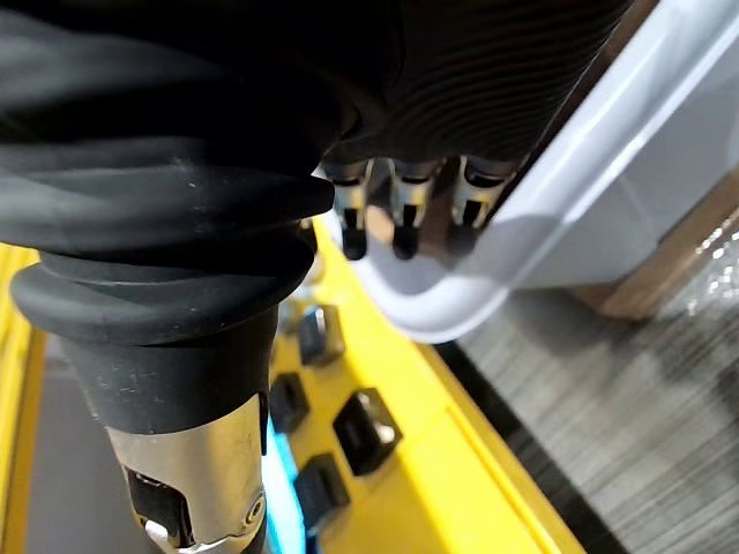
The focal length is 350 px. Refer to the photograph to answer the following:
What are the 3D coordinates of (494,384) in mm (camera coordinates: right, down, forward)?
(263, 182, 684)

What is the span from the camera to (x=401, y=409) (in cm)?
57.6

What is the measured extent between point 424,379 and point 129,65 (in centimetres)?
55.0

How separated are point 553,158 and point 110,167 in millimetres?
157

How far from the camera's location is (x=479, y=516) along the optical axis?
461 mm

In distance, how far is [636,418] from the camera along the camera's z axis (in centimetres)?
51.4

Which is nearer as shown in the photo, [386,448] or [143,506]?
[143,506]

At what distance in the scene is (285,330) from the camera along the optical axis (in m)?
0.878

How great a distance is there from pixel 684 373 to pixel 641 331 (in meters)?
0.073

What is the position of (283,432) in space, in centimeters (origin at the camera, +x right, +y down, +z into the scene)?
(-18.0, 33.3, 83.3)

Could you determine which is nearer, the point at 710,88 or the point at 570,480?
the point at 710,88

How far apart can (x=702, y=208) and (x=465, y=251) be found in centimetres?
34.0

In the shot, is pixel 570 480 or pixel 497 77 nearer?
pixel 497 77

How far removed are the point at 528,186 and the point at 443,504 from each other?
1.633 feet

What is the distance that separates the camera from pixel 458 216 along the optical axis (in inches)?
5.57

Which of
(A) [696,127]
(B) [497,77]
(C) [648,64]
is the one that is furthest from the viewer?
(A) [696,127]

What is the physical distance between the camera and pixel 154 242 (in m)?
0.046

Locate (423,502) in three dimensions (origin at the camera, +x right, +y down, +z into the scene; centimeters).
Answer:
(9.6, 31.8, 52.9)

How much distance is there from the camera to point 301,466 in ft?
2.570

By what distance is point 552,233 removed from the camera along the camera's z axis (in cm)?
15.6

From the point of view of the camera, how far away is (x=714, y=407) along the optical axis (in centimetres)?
45.3

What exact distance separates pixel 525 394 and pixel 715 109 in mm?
546

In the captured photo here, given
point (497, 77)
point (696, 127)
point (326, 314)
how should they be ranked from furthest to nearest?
point (326, 314) > point (696, 127) > point (497, 77)
